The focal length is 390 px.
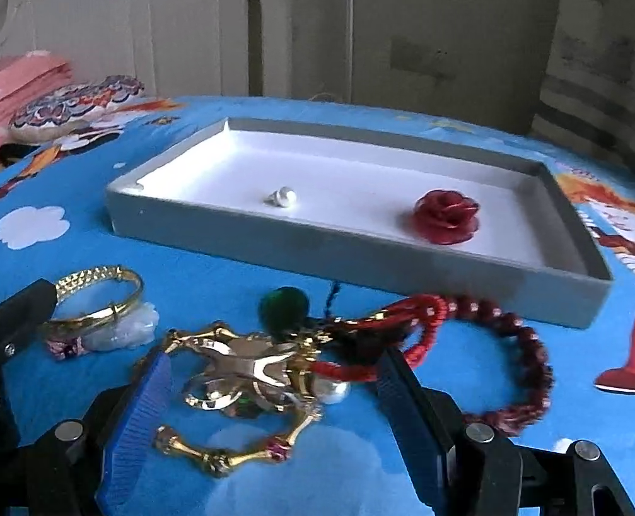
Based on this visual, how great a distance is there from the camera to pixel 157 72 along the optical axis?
104.4 cm

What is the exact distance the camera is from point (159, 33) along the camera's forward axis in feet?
3.183

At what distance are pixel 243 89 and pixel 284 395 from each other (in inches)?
41.23

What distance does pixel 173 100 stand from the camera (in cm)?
53.6

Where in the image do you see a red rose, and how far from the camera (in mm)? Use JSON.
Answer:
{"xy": [448, 218], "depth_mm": 226}

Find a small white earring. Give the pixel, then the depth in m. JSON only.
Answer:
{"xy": [284, 198], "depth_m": 0.263}

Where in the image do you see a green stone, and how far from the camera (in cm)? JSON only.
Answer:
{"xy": [284, 306], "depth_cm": 17.9}

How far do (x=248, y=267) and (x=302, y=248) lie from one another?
35 mm

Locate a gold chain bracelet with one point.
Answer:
[233, 398]

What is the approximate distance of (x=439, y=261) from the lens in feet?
0.577

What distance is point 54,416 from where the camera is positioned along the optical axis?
119mm

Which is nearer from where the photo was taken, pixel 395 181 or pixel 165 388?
pixel 165 388

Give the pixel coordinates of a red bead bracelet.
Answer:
(511, 347)

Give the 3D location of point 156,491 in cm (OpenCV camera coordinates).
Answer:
(-5.1, 7.8, 10.4)

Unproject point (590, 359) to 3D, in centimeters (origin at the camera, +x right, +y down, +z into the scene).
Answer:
(14.1, 5.0, 15.8)

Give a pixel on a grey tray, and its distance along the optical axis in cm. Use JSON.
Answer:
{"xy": [334, 246], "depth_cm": 18.7}

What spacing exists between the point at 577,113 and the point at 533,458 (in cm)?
72.5

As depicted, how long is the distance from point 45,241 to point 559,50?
0.858m

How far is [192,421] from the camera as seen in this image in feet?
0.421

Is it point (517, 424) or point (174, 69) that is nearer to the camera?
point (517, 424)

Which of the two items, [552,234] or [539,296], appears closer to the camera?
[539,296]

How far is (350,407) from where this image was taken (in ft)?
0.457

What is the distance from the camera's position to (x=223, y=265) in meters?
0.207
